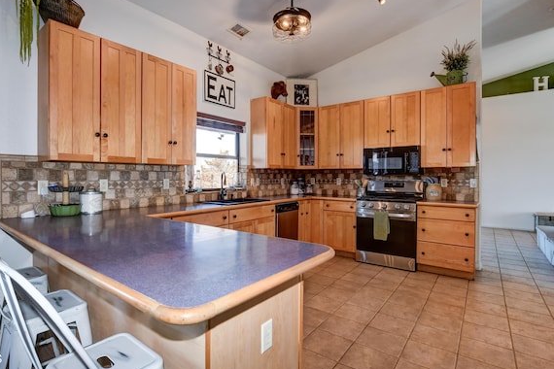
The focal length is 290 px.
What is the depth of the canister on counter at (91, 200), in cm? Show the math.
Endpoints: (91, 189), (91, 214)
Actual size ~ 20.9 cm
Size in pixels = 214 - 189 = 25 px
Distance from the camera = focal length * actual size / size in pixels = 290 * 20.9 / 25 = 242.4 cm
